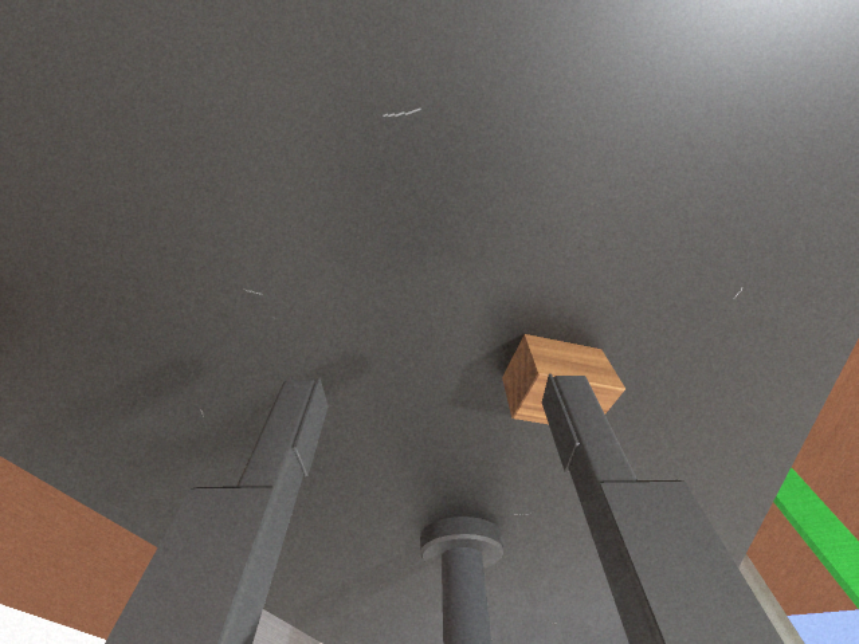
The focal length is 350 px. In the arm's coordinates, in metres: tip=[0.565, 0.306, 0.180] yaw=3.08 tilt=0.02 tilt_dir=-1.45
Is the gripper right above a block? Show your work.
Block: pixel (557, 361)
Where the gripper would land: (432, 278)
Error right in the image ~ 0.075 m
Error up in the image ~ -0.044 m
Image right, in the arm's axes = (cos(yaw), sin(yaw)) = (cos(3.08), sin(3.08)) = (-0.998, 0.062)
Image up, in the arm's axes = (-sin(yaw), cos(yaw)) = (-0.062, -0.998)
Move = error right * image right + error up * image up = 0.075 * (-0.998, 0.062) + (-0.044) * (-0.062, -0.998) = (-0.072, 0.049) m
Target = tip + move = (0.565, 0.306) + (-0.072, 0.049) = (0.493, 0.355) m
Distance to move = sqrt((-0.072)**2 + 0.049**2) = 0.087 m
Lined up (within 0.02 m)? 0.087 >= 0.02, so no
